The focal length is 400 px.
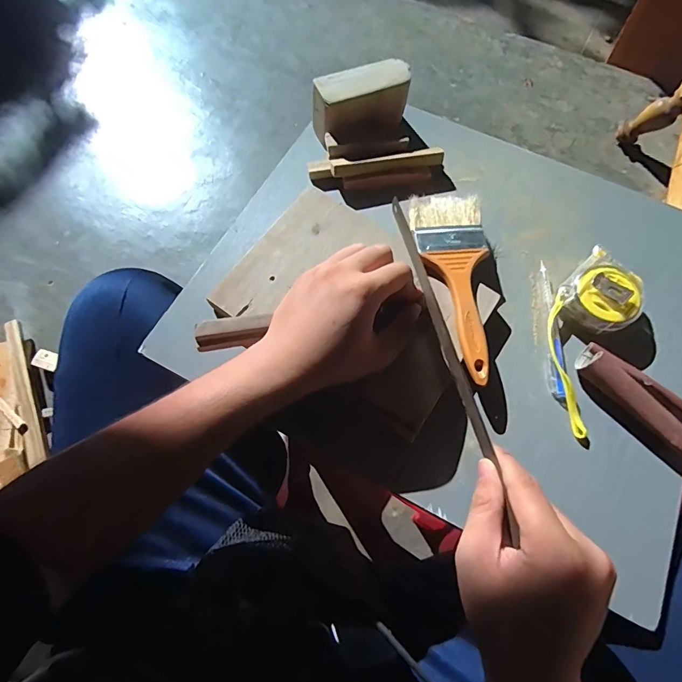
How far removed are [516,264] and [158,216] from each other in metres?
0.943

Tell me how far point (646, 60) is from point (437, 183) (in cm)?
137.5

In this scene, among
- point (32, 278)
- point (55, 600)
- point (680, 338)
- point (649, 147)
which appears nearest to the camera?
point (55, 600)

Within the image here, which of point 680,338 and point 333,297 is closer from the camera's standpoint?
point 333,297

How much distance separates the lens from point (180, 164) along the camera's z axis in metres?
1.732

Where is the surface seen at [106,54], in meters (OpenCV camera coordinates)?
(-0.791, -0.968, 1.350)

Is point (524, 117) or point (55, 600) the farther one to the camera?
point (524, 117)

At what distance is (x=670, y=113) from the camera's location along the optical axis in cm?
105.3

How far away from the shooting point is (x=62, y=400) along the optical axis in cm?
45.8

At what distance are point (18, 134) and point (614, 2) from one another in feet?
7.873

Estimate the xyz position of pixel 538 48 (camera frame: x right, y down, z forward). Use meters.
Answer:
(0.637, -0.945, 1.290)

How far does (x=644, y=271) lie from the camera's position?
39.9 centimetres

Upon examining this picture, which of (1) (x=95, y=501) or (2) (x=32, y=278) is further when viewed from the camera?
(2) (x=32, y=278)

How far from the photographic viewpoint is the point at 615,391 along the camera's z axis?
13.19 inches

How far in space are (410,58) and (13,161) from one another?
1.205m

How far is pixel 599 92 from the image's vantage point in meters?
1.217

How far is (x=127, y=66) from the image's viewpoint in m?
1.404

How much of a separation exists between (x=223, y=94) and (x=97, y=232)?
1.912 ft

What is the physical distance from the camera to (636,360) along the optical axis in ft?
1.215

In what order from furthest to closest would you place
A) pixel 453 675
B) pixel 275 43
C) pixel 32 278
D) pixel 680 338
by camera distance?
1. pixel 275 43
2. pixel 32 278
3. pixel 680 338
4. pixel 453 675

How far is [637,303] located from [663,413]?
0.321ft

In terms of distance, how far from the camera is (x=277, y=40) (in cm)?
128.8

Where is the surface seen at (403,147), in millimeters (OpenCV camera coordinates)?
(66, -206, 424)
